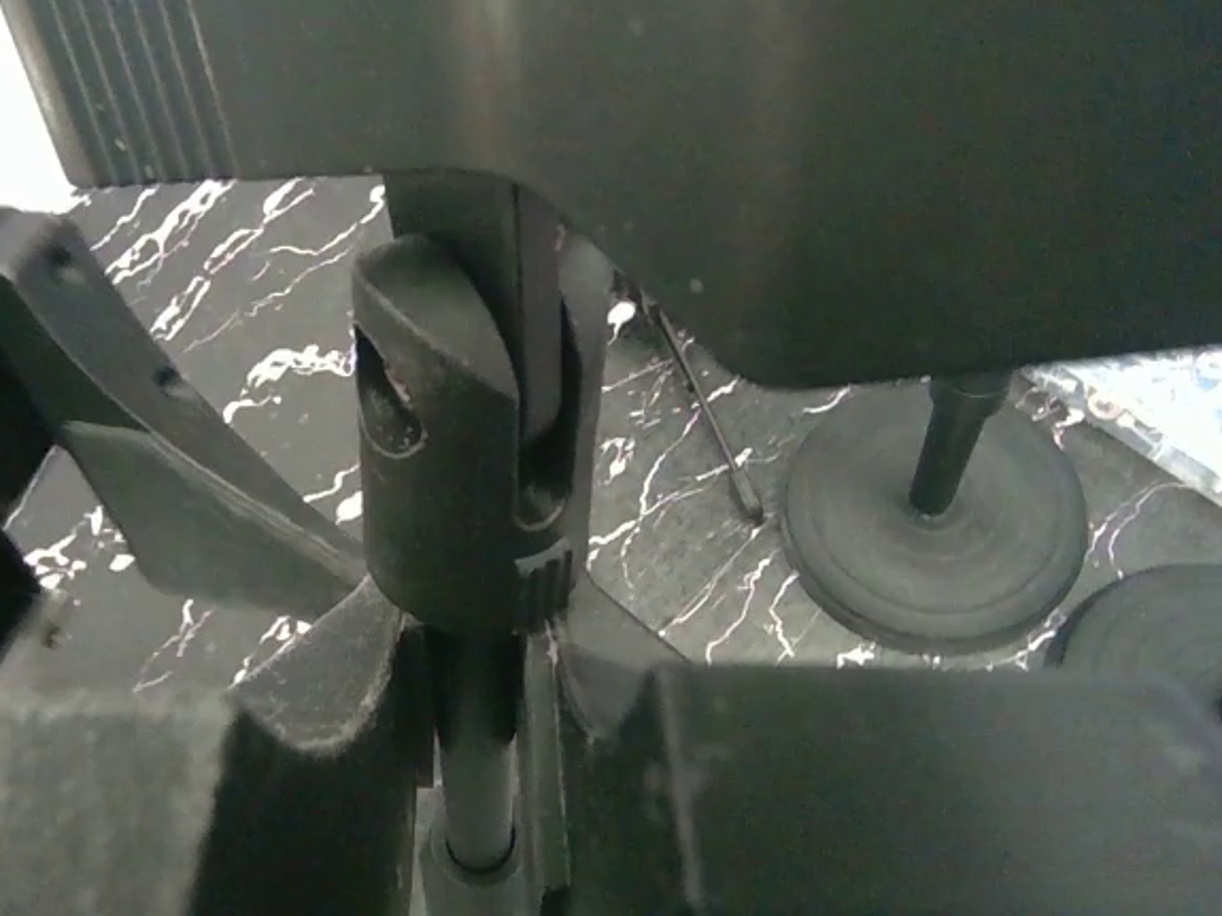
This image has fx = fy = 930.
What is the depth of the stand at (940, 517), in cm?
35.0
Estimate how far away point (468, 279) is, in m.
0.076
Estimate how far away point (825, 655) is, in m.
0.367
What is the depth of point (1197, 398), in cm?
35.3
